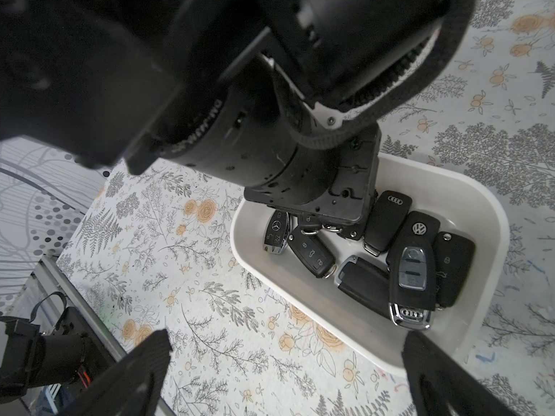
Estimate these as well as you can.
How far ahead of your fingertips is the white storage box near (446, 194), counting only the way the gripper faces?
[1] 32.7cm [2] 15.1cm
[2] 15.1cm
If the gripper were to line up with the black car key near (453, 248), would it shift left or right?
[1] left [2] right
[2] right
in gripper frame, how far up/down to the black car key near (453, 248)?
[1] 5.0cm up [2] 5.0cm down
[2] 5.0cm down
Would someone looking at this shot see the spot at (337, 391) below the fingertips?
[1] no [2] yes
[2] yes
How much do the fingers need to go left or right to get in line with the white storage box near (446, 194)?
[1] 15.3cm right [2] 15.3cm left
[1] 15.3cm right
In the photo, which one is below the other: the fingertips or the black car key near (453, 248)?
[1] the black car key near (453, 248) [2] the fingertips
[2] the fingertips
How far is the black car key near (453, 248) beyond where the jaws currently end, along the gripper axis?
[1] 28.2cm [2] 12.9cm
[2] 12.9cm
